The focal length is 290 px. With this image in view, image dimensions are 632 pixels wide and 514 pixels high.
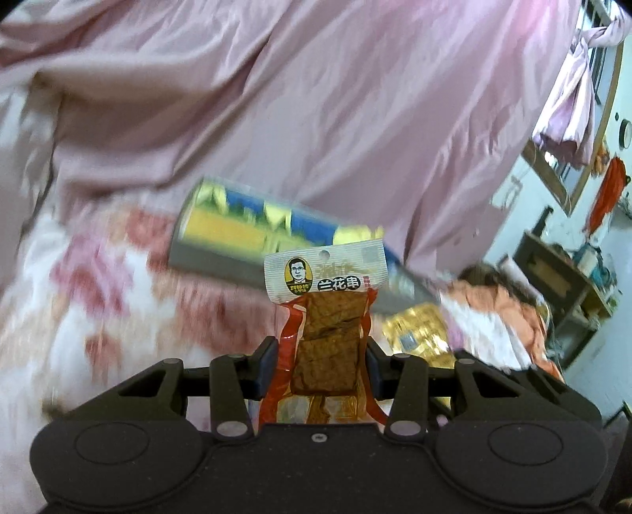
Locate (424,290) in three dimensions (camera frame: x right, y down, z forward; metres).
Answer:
(0.151, 0.026, 0.403)

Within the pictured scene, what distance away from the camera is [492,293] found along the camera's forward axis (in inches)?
31.26

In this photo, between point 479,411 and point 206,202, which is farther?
point 206,202

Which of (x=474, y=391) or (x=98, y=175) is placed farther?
(x=98, y=175)

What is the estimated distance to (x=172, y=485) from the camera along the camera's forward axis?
0.127 feet

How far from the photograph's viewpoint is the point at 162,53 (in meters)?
0.280

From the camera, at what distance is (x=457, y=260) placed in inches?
38.71

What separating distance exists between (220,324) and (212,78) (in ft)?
1.020

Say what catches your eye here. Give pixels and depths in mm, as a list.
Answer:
- tofu packet [326, 316]: 152 mm
- floral bedspread [99, 301]: 228 mm

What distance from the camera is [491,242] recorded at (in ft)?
3.237

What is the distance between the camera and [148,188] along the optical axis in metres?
0.372

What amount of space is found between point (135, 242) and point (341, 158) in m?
0.404

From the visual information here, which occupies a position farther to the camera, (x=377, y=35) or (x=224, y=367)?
(x=377, y=35)

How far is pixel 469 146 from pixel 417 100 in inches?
10.37

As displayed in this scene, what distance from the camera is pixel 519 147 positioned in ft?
2.057

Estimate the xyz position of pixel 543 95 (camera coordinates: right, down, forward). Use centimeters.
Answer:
(63.8, -50.3, 53.7)

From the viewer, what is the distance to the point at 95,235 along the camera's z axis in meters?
0.244

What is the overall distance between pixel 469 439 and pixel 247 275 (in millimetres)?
257
